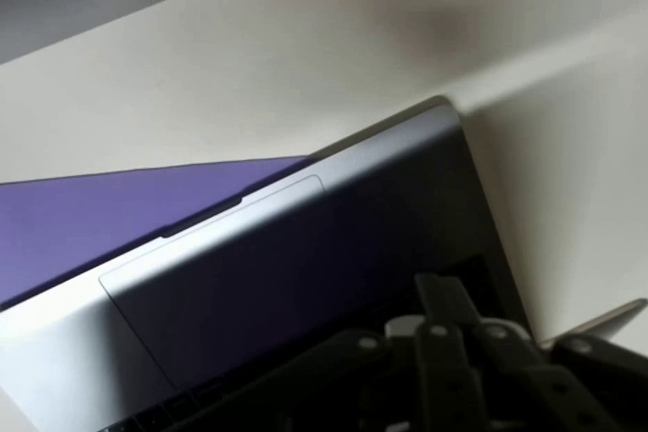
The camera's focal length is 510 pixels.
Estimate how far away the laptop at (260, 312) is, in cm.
30.6
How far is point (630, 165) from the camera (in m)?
0.320
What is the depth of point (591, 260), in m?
0.339
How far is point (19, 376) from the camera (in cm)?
29.9
